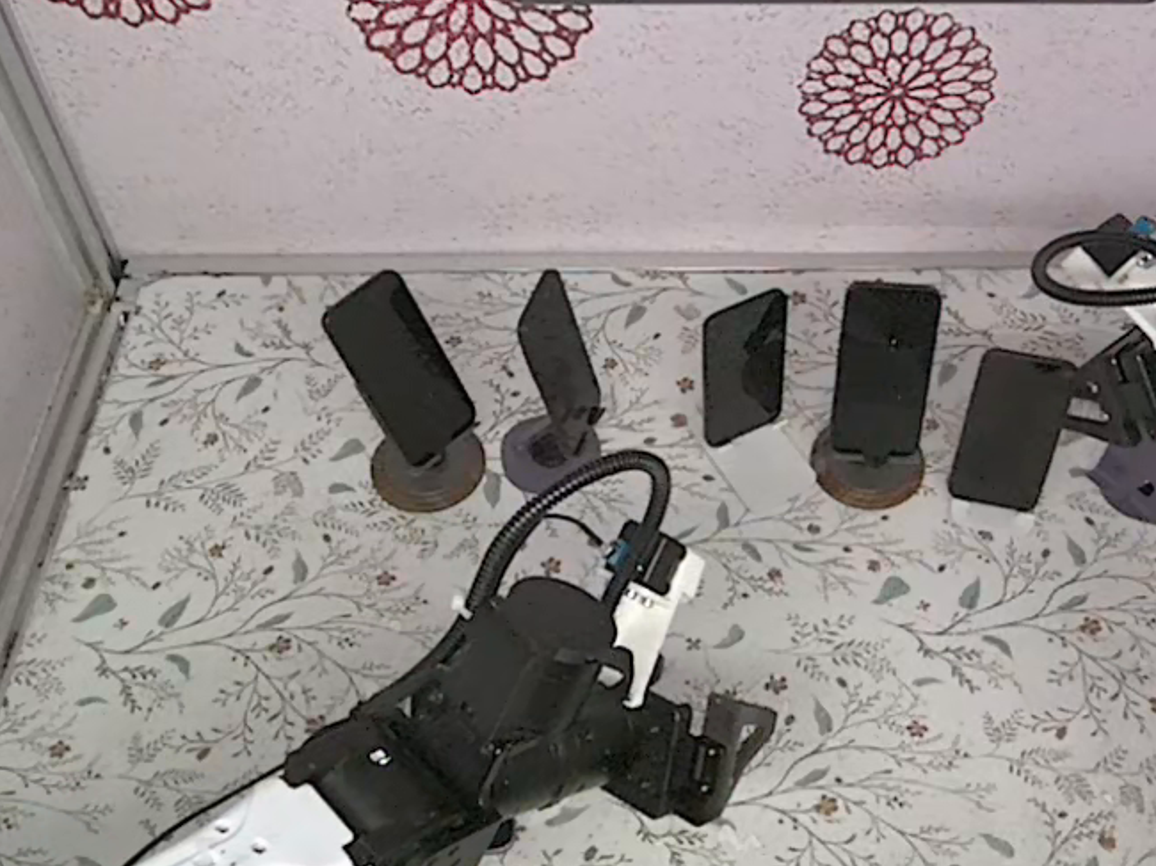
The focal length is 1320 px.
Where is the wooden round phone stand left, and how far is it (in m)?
(409, 486), 1.062 m
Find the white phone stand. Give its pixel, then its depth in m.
(770, 477), 1.085 m
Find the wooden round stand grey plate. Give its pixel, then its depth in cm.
(867, 482), 108.1 cm
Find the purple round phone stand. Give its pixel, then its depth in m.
(534, 450), 1.089 m
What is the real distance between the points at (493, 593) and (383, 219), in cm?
70.9
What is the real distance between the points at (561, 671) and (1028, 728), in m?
0.47
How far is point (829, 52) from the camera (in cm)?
112.2
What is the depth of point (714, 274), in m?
1.24
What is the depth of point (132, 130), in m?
1.16
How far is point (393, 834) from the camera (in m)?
0.57
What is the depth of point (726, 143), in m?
1.20
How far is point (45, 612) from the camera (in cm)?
100.9
